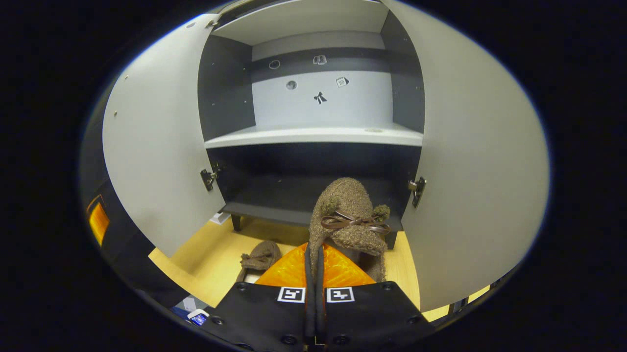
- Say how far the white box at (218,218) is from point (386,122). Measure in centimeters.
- about 67.3 centimeters
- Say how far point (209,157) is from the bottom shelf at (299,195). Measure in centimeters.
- about 26.4 centimeters
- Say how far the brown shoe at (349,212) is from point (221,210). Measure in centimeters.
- about 36.2 centimeters
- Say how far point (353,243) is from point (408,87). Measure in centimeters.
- about 37.6 centimeters
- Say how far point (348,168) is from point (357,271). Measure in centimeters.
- about 46.2 centimeters
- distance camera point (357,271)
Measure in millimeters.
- about 88 millimeters
